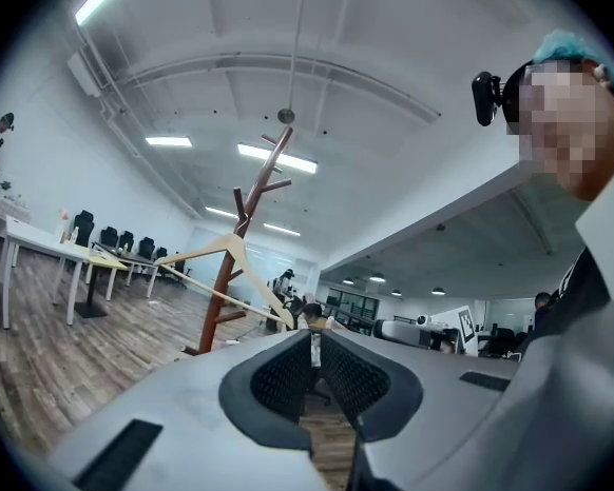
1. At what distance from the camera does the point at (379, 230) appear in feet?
7.6 feet.
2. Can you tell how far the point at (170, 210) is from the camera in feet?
13.8 feet.
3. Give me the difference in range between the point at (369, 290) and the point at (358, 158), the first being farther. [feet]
9.9 feet.
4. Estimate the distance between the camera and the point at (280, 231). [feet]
18.5 feet.
